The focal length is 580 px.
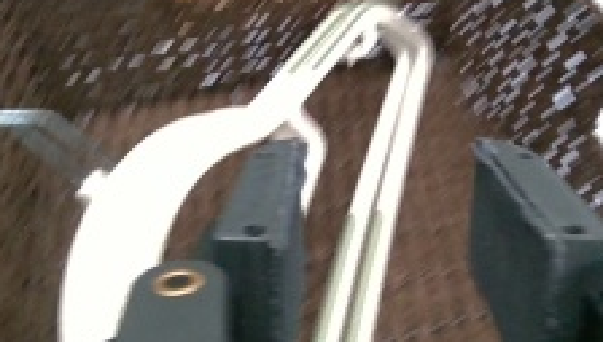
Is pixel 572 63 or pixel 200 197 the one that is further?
pixel 200 197

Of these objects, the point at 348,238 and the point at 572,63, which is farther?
the point at 348,238

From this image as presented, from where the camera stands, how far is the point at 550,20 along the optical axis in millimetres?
264

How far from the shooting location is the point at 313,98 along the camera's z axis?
0.355 meters

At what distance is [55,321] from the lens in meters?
0.265

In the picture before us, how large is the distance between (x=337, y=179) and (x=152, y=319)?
0.255m

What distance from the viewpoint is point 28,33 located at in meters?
0.296

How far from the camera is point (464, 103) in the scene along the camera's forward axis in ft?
1.151

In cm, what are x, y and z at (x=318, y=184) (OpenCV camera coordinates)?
(1.0, 0.7, 31.5)

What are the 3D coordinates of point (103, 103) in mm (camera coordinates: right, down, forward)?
(-114, -39, 340)

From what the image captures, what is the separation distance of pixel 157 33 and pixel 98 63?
0.120 ft

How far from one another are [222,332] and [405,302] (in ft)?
0.733

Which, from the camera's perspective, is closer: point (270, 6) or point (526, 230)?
point (526, 230)

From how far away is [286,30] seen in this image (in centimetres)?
34.1

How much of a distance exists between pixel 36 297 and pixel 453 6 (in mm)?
276

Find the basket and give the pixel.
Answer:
(510, 4)

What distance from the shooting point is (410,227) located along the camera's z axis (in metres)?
0.299

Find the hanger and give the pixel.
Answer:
(364, 222)

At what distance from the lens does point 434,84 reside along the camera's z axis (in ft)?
1.184
